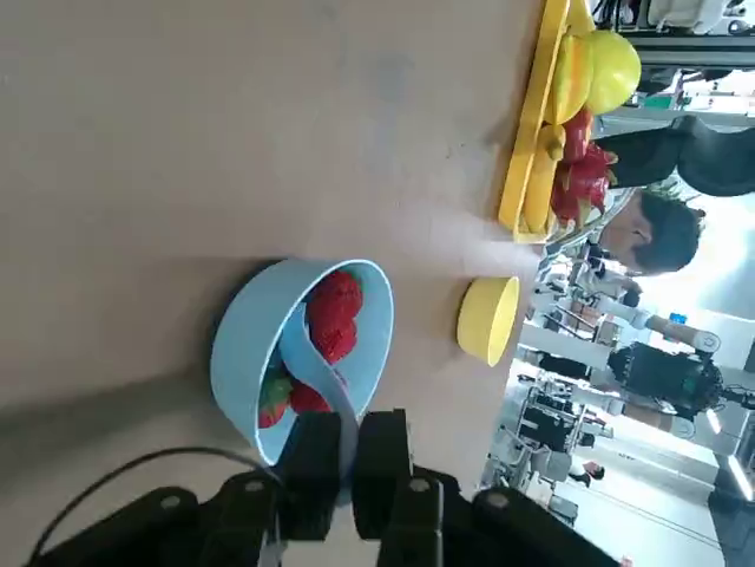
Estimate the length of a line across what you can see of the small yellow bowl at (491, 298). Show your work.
Actual span ≈ 10.0 cm
Opposite edges: (476, 357), (496, 277)
Apparent span = √((496 - 476)² + (357 - 277)²) = 82 px
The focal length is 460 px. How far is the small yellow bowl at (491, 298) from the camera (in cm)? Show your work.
Distance = focal length × actual span / apparent span = 460 × 10.0 / 82 = 56.1 cm
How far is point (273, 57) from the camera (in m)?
0.219
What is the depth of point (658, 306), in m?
6.406
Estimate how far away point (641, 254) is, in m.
1.165
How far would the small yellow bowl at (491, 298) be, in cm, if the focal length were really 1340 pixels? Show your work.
Distance = focal length × actual span / apparent span = 1340 × 10.0 / 82 = 163.4 cm
